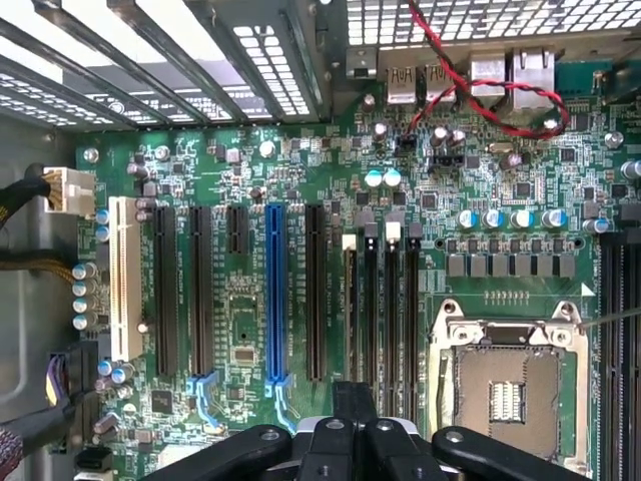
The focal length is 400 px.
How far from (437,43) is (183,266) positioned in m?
0.171

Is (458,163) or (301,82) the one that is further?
(458,163)

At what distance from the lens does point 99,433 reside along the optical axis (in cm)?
21.0

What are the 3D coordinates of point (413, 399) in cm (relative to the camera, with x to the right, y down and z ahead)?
(4.8, 7.9, 20.0)

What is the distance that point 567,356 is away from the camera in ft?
0.634

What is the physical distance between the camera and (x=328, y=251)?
20.6 centimetres

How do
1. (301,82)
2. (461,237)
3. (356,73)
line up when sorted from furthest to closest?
(461,237) > (356,73) > (301,82)

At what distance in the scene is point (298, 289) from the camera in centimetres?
20.8

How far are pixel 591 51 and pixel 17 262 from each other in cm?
27.7

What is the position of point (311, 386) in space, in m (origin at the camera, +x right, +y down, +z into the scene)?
(-0.004, 0.075, 0.209)

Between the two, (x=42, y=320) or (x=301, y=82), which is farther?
(x=42, y=320)

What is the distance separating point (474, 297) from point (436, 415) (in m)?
0.064

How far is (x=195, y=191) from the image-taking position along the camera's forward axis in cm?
21.4

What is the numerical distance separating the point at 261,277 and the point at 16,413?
0.136 m

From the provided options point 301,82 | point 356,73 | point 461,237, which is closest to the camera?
point 301,82

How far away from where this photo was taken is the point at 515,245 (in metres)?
0.195

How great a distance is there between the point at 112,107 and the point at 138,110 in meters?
0.011

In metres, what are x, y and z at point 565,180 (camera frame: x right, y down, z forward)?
(0.121, -0.032, 0.193)

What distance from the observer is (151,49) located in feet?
0.419

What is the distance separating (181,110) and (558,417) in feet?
0.782

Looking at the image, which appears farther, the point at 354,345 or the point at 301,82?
the point at 354,345

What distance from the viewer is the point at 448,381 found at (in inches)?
7.86

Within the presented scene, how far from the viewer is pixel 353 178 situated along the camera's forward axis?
8.05 inches
